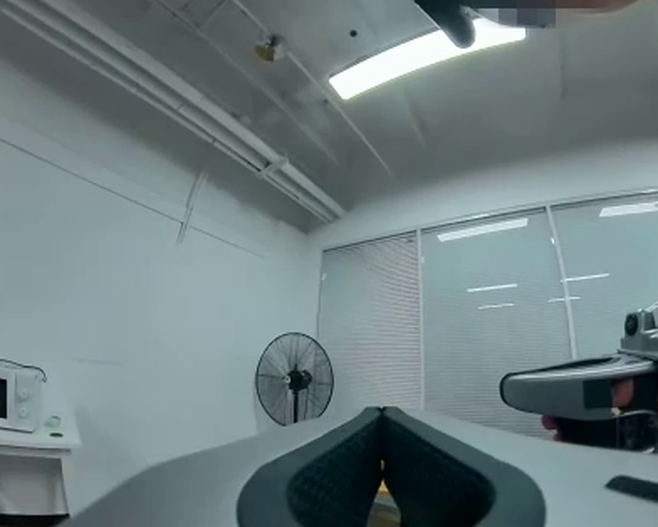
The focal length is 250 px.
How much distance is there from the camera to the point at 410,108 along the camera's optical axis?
223.8 centimetres

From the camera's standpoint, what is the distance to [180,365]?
1.826 meters

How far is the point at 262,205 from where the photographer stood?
2.780 m

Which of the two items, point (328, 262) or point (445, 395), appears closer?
point (445, 395)

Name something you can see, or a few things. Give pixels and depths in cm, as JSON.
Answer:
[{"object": "standing fan", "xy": [292, 380], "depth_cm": 212.2}]

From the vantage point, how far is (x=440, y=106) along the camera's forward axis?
242.6 cm

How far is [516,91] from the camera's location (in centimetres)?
200.0

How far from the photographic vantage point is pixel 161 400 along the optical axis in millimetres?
1642

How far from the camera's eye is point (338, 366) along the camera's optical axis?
2.378 m

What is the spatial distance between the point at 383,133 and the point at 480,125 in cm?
111.6

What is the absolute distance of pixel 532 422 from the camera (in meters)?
1.229

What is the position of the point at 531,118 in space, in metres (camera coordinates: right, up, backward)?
(2.011, 1.616, -1.976)

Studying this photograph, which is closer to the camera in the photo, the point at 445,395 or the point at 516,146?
the point at 445,395

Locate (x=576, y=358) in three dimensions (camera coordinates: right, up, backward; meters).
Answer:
(1.729, -0.651, -1.189)

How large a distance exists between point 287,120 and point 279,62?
0.629 m

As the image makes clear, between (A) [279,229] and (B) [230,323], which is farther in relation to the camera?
(A) [279,229]

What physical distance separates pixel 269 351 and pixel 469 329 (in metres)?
1.703

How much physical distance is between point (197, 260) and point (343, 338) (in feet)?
4.920
